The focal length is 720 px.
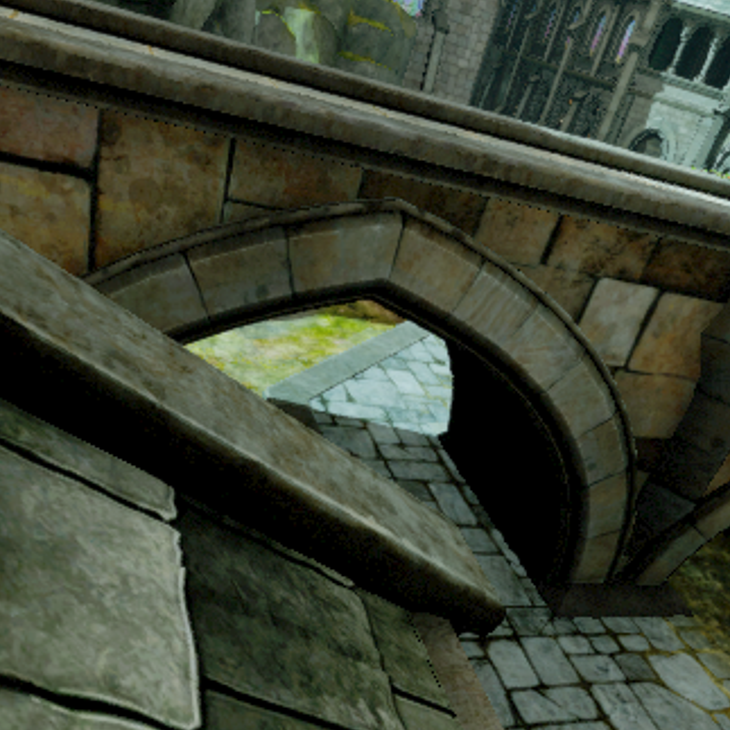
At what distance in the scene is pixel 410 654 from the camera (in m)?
2.38

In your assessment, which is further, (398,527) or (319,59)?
(319,59)

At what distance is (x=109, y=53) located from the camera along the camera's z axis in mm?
5419

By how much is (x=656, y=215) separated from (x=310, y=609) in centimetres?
608

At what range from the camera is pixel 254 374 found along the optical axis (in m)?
15.5

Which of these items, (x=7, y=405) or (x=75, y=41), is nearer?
(x=7, y=405)

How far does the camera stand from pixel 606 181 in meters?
6.87

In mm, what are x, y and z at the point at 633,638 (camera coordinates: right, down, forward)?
(3539, 3624, 9038)

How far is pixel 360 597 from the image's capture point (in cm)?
245

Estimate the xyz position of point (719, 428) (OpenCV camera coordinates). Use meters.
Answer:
(4.09, 0.80, 8.42)

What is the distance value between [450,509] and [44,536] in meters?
9.60

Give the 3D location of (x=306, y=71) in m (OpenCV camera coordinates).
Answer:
(-0.69, -3.23, 9.11)

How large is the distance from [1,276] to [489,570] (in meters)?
8.65

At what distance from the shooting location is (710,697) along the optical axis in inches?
329

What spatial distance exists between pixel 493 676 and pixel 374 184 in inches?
210

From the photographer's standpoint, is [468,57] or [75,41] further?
[468,57]

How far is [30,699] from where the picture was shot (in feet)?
3.80

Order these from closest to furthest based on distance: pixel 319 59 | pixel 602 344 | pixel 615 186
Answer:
1. pixel 615 186
2. pixel 602 344
3. pixel 319 59

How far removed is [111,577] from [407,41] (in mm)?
37400

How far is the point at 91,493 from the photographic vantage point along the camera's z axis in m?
1.79

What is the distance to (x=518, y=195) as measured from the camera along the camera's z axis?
6.70m

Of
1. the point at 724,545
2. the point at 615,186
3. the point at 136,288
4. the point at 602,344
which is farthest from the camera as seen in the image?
the point at 724,545

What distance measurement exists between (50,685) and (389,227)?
18.0 feet
